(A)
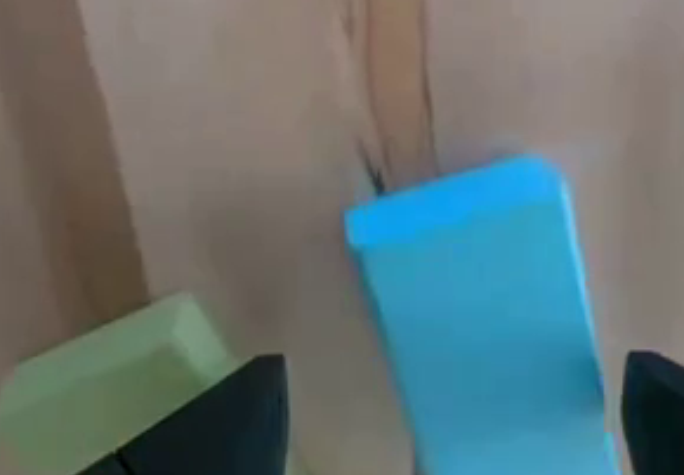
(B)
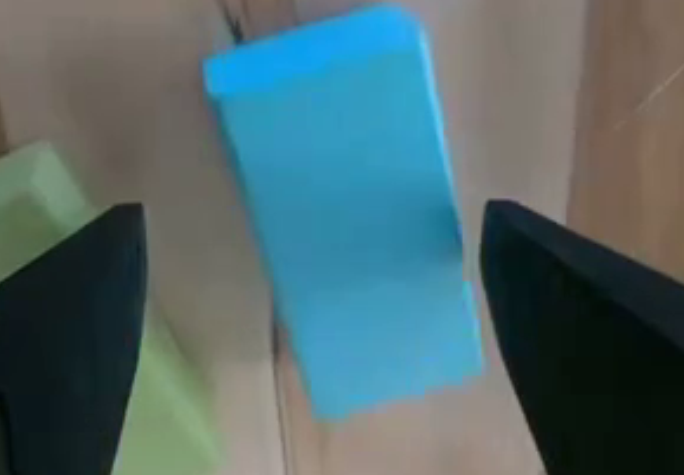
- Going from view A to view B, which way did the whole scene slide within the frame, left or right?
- left
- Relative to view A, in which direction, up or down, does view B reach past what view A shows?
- down
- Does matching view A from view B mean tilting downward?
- no
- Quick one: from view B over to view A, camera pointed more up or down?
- up
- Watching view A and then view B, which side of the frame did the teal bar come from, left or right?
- right
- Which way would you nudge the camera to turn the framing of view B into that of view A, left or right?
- left
